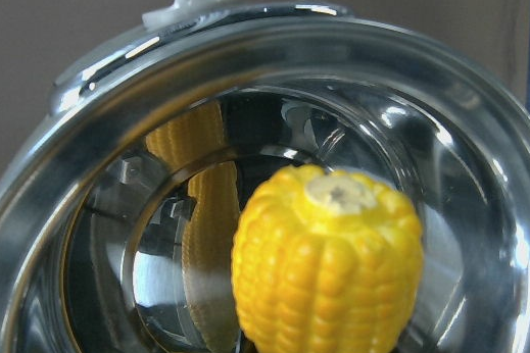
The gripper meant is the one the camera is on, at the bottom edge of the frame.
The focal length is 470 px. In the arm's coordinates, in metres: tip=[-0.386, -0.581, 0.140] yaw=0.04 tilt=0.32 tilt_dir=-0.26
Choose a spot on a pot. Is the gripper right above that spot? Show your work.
Pot: pixel (70, 304)
Where the gripper would land: (310, 340)
Error right in the image ≈ -0.086 m
Error up in the image ≈ -0.016 m (measured parallel to the ground, though from here the point appears above the landing spot)
Image right, in the arm's axes = (cos(yaw), sin(yaw)) = (cos(0.04), sin(0.04)) = (0.999, 0.040)
Image up, in the arm's axes = (-sin(yaw), cos(yaw)) = (-0.040, 0.999)
Move = error right · image right + error up · image up = -0.086 · (0.999, 0.040) + (-0.016) · (-0.040, 0.999) = (-0.085, -0.019) m
Target = tip + move = (-0.386, -0.581) + (-0.085, -0.019) = (-0.471, -0.600) m
Length of the move = √((-0.085)² + (-0.019)²) = 0.087 m
Lined up (within 0.02 m)? 0.087 ≥ 0.02, so no
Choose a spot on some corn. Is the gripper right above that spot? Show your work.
Corn: pixel (327, 263)
Where the gripper would land: (310, 340)
Error right in the image ≈ -0.012 m (measured parallel to the ground, though from here the point appears right of the landing spot)
Error up in the image ≈ 0.045 m
Image right, in the arm's axes = (cos(yaw), sin(yaw)) = (cos(0.04), sin(0.04)) = (0.999, 0.040)
Image up, in the arm's axes = (-sin(yaw), cos(yaw)) = (-0.040, 0.999)
Move = error right · image right + error up · image up = -0.012 · (0.999, 0.040) + 0.045 · (-0.040, 0.999) = (-0.014, 0.044) m
Target = tip + move = (-0.386, -0.581) + (-0.014, 0.044) = (-0.400, -0.537) m
Length of the move = √((-0.014)² + 0.044²) = 0.046 m
Lined up (within 0.02 m)? 0.046 ≥ 0.02, so no
